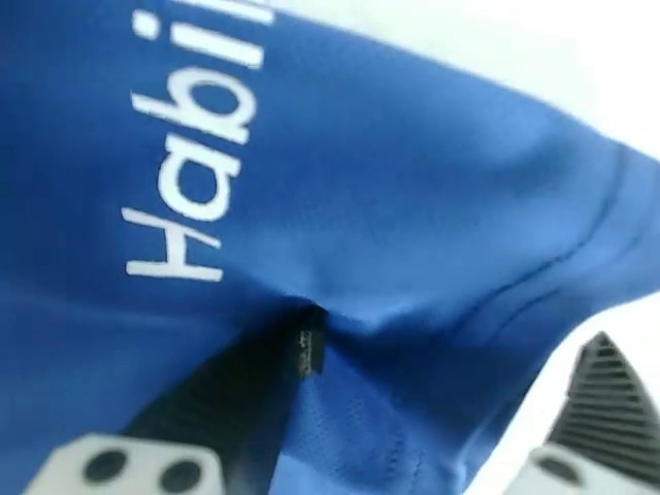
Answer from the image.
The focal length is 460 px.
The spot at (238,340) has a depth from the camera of 11.0 centimeters.
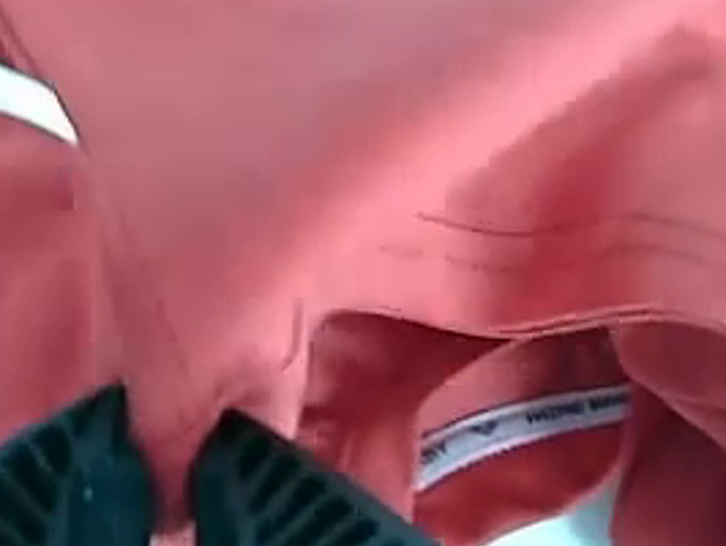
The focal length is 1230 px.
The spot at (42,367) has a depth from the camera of 27.9 centimeters.
